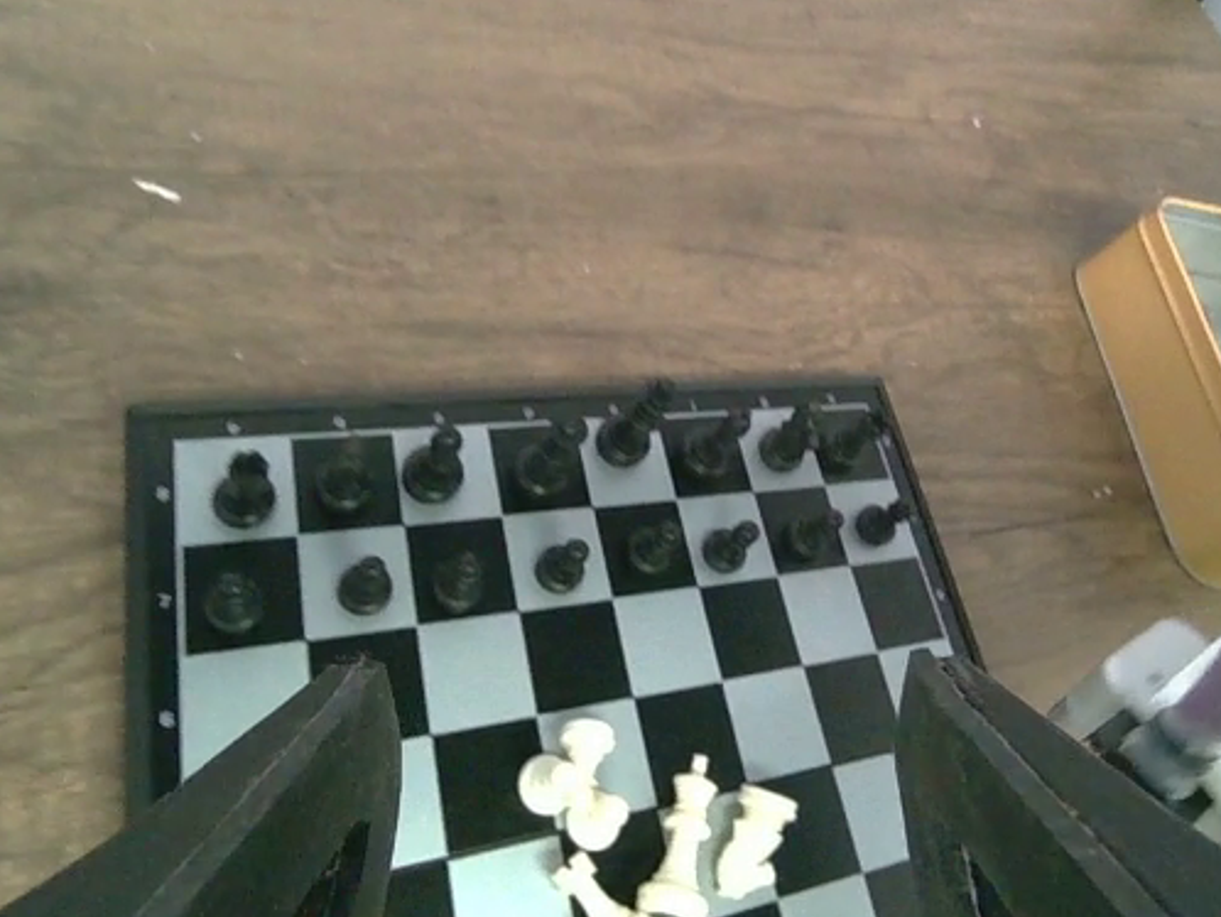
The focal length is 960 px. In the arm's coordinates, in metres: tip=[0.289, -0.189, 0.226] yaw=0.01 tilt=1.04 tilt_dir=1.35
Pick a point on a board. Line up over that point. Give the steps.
Board: at (768, 668)
Going straight down, the gripper lands at: (378, 875)
Gap right in the image ~ 0.119 m
Gap up in the image ~ 0.065 m
Image right, in the arm's axes = (cos(yaw), sin(yaw)) = (cos(0.01), sin(0.01)) = (1.000, 0.010)
Image up, in the arm's axes = (-sin(yaw), cos(yaw)) = (-0.010, 1.000)
Move = gap right * image right + gap up * image up = 0.119 * (1.000, 0.010) + 0.065 * (-0.010, 1.000) = (0.118, 0.066) m
Goal = tip + move = (0.289, -0.189) + (0.118, 0.066) = (0.407, -0.123) m
Distance to move = sqrt(0.118**2 + 0.066**2) = 0.135 m
Already lined up (within 0.02 m)? 0.135 >= 0.02, so no
